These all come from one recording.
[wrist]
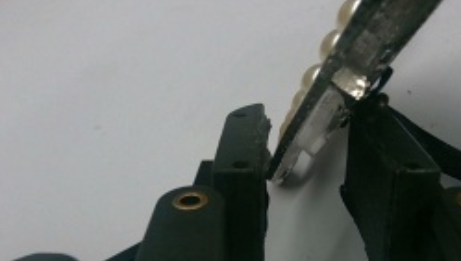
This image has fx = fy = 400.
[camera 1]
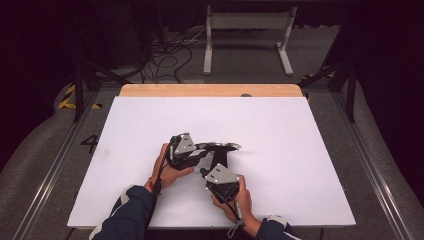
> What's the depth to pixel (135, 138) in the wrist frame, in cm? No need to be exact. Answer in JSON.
{"value_cm": 19}
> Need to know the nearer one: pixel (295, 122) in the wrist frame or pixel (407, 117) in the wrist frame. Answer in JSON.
{"value": "pixel (295, 122) in the wrist frame"}
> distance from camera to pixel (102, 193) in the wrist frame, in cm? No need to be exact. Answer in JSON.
{"value_cm": 17}
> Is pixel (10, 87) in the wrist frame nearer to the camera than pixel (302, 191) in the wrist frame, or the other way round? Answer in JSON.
{"value": "pixel (302, 191) in the wrist frame"}
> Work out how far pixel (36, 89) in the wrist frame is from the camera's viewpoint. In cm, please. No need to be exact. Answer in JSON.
{"value_cm": 23}
